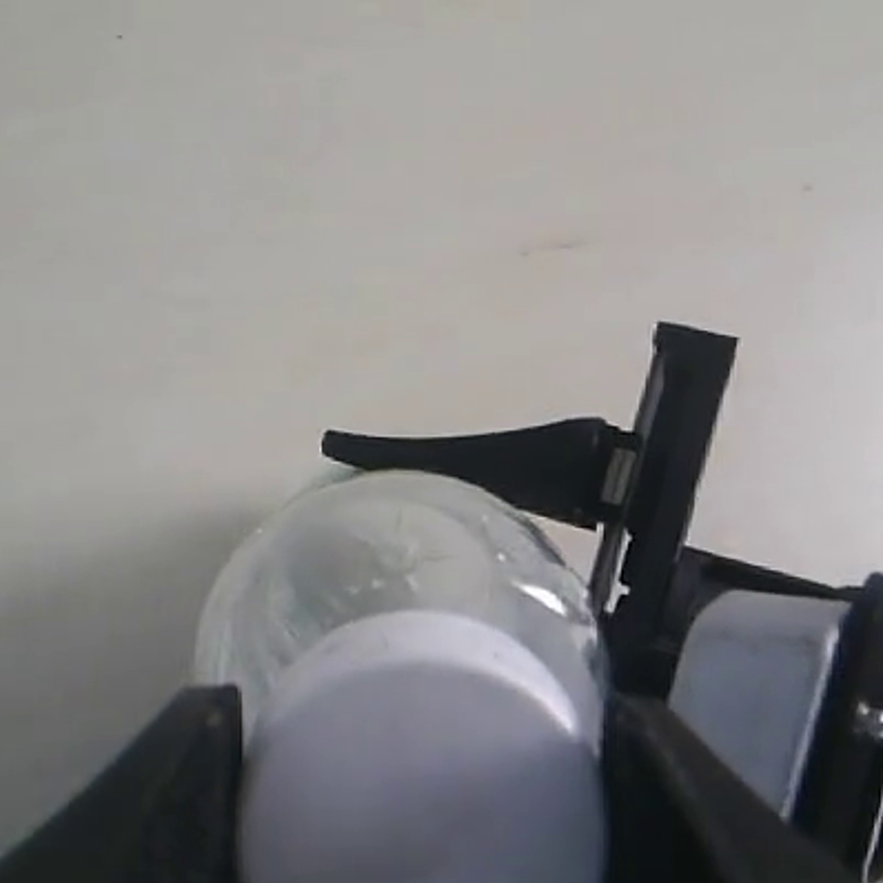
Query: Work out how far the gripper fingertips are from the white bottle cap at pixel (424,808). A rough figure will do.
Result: 2 centimeters
